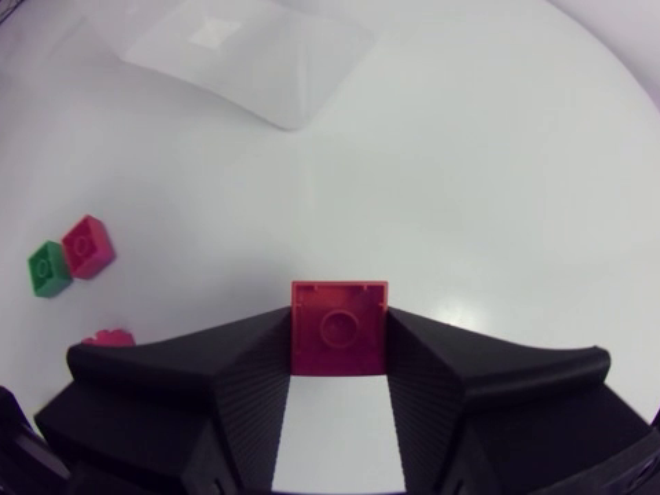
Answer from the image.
- Need to know if the dark red brick located at (338, 327) is further from the camera than the surface at (103, 274).
- No.
- In this picture, how far from the camera is the surface at (382, 443), in inches? Round it. Say it as you would aloud.
- Seven inches.
- Checking: how far is the surface at (520, 294) from my camera right now, in inches? Round it. Say it as you would aloud.
- Eight inches.
- Are the camera and the surface at (509, 153) separated by more than 20 inches?
- No.
- The surface at (524, 322) is how far from the camera, in inches? Round it. Say it as you would aloud.
- Seven inches.
